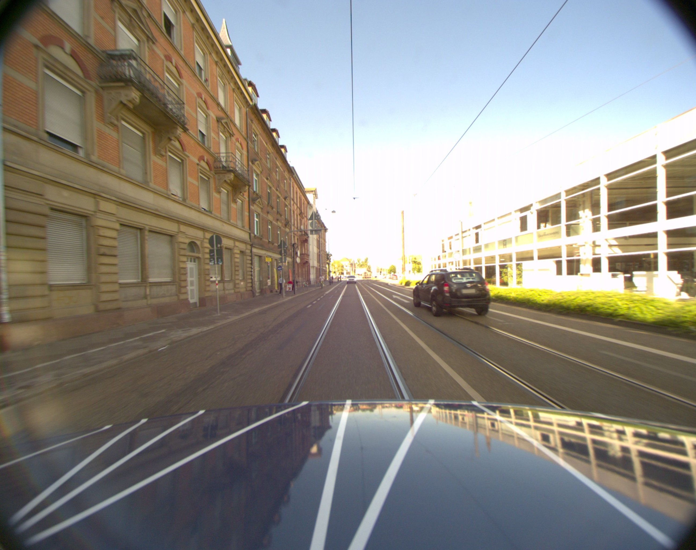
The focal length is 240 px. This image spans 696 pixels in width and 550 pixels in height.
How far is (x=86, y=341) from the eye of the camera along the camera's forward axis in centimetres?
669

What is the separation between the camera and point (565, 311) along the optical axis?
8.43m

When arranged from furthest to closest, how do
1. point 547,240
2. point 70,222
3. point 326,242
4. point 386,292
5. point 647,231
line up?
point 326,242
point 386,292
point 547,240
point 647,231
point 70,222

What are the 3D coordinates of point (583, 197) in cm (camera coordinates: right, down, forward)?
(1339, -459, 1395)

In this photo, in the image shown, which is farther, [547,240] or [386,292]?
[386,292]

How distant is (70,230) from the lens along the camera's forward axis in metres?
6.83

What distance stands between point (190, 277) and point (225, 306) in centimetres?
251

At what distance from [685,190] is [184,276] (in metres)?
27.2

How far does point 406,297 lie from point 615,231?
10541 millimetres

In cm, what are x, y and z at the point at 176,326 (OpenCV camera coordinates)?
(-610, 173, 860)

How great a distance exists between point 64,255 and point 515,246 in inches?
919

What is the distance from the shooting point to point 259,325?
8.85m

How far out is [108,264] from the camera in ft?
24.6

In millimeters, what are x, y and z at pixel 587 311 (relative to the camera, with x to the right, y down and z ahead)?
(7457, 1072, 7651)

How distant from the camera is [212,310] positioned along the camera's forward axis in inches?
492

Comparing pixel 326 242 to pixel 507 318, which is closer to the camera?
pixel 507 318

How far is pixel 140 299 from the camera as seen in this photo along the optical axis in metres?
8.82

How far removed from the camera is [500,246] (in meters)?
20.2

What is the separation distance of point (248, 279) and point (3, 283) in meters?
12.3

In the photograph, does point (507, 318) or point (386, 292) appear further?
point (386, 292)

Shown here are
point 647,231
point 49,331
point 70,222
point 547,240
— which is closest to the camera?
point 49,331

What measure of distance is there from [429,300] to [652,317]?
18.3 ft

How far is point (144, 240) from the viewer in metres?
8.98
